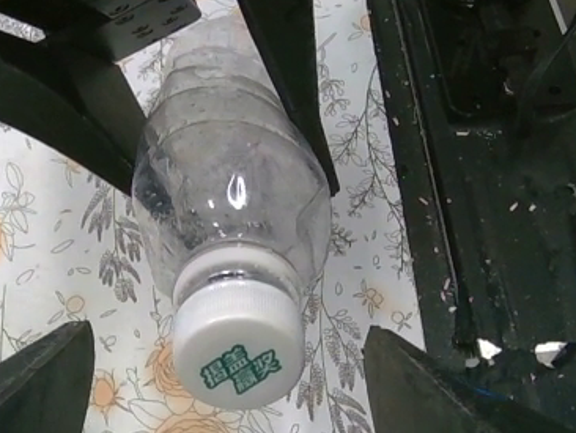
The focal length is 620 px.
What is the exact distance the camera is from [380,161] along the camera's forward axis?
333 mm

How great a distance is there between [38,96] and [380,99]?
0.225 metres

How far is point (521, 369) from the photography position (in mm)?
281

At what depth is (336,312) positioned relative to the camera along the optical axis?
292 mm

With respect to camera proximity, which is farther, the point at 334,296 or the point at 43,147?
the point at 43,147

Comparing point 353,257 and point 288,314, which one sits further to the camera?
point 353,257

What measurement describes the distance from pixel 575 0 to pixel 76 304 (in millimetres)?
328

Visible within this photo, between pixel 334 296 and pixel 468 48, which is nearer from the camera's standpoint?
pixel 334 296

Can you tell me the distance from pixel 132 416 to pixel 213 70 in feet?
0.525

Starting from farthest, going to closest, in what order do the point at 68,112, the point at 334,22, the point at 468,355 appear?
the point at 334,22 > the point at 468,355 > the point at 68,112

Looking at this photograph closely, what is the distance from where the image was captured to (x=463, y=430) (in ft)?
0.281

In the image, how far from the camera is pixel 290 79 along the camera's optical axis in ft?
0.611

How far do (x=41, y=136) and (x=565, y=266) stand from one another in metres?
0.244

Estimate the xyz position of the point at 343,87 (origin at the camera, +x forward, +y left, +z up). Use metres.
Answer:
(0.358, -0.031, 0.072)

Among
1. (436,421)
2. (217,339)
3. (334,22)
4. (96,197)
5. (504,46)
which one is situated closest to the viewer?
(436,421)

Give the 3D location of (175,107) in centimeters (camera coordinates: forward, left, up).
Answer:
(18.5, 3.4, 3.2)

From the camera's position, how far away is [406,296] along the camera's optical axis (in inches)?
11.62

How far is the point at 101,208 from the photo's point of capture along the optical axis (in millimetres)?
327

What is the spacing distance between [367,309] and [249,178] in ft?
0.488

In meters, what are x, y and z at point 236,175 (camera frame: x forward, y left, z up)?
(0.163, 0.014, 0.011)

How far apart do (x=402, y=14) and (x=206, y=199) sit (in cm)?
26.8

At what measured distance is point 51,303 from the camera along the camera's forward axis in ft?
0.987

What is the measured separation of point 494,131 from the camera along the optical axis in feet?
1.119
